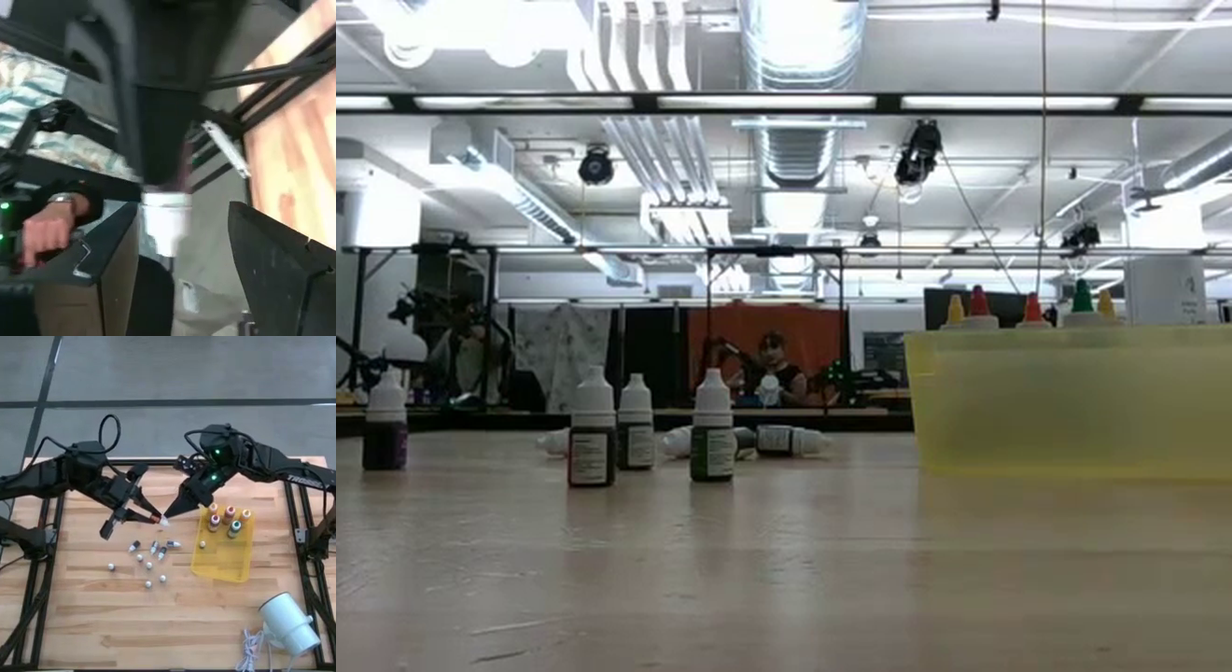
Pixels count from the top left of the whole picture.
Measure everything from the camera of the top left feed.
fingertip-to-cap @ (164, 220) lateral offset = 9 mm to the left.
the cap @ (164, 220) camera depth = 112 mm.
